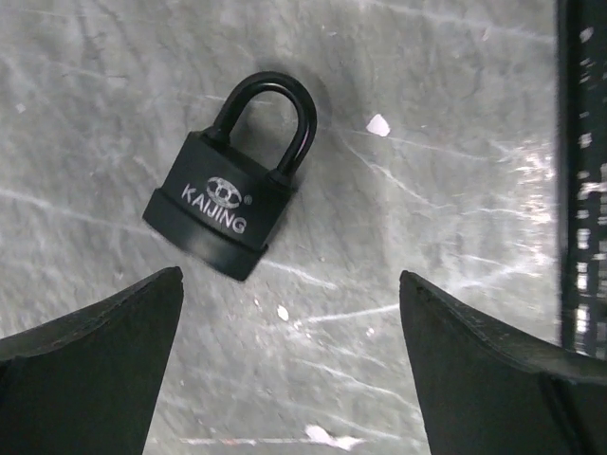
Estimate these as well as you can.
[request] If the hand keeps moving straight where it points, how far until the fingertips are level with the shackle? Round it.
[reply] ~3 in
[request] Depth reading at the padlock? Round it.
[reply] ~7 in
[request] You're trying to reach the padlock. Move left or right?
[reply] left
